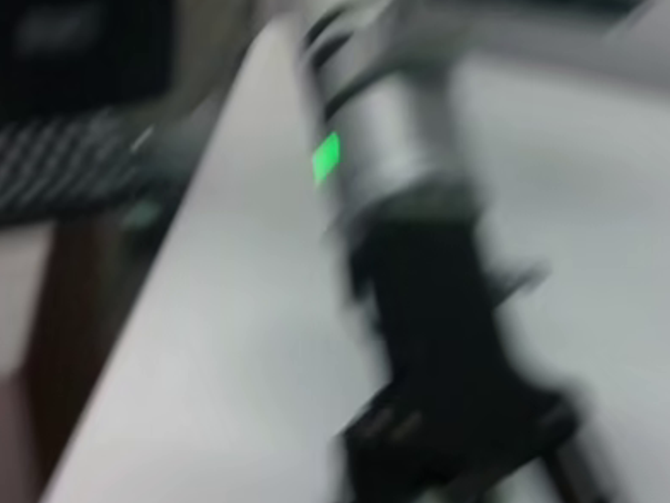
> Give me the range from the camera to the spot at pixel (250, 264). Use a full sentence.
Relative to the camera, the spot at pixel (250, 264) sits at a depth of 57 cm.
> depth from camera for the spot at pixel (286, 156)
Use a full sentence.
The z-distance from the camera to the spot at pixel (286, 156) is 63 cm.
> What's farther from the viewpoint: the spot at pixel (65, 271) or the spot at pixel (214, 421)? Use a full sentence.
From the camera's viewpoint, the farther of the spot at pixel (65, 271) and the spot at pixel (214, 421) is the spot at pixel (65, 271).
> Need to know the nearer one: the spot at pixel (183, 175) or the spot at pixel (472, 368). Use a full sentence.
The spot at pixel (183, 175) and the spot at pixel (472, 368) differ in depth, and the closer of them is the spot at pixel (472, 368).
